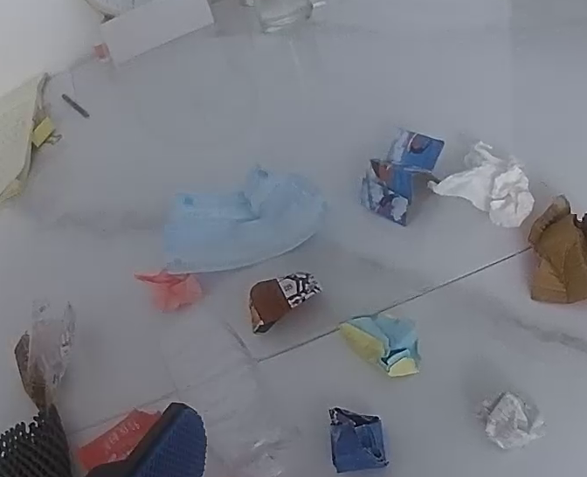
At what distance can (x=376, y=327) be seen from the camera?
1.224 ft

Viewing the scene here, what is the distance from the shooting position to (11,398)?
0.47 meters

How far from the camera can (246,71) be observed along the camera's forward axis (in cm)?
72.6

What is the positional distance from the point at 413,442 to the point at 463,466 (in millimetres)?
37

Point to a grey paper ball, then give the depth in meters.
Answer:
[509,420], 0.294 meters

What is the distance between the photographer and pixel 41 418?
0.41 m

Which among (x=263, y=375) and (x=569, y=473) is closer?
(x=569, y=473)

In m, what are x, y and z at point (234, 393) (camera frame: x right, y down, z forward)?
(-0.048, 0.116, 0.397)

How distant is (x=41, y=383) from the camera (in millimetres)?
441

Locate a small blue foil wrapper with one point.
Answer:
(359, 439)

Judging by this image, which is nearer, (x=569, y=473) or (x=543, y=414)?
(x=569, y=473)

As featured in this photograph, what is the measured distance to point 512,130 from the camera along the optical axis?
1.629ft

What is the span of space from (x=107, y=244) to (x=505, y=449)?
0.45 meters

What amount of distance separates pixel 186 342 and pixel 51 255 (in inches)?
10.05

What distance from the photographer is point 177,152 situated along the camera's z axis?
0.64 m

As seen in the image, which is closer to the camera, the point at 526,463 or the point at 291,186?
the point at 526,463

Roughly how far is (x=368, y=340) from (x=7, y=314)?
1.403ft

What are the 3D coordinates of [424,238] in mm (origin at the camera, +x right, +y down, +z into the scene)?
(109, 0, 439)

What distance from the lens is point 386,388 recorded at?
14.32 inches
